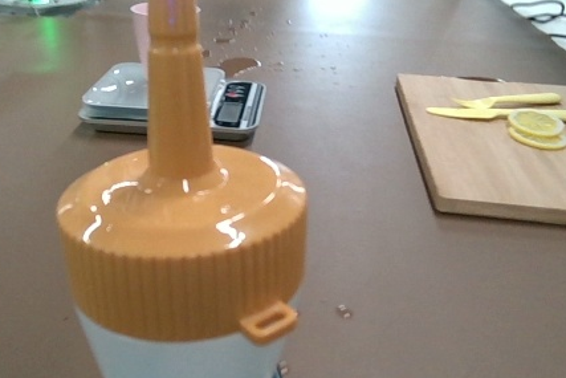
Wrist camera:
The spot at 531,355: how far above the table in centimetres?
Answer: 0.0
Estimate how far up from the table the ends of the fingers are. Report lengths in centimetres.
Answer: 12.0
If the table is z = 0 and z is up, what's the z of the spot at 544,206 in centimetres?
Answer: 1.7
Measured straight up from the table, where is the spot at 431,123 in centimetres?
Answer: 1.7
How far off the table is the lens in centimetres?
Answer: 25.9
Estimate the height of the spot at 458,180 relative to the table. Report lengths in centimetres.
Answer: 1.7
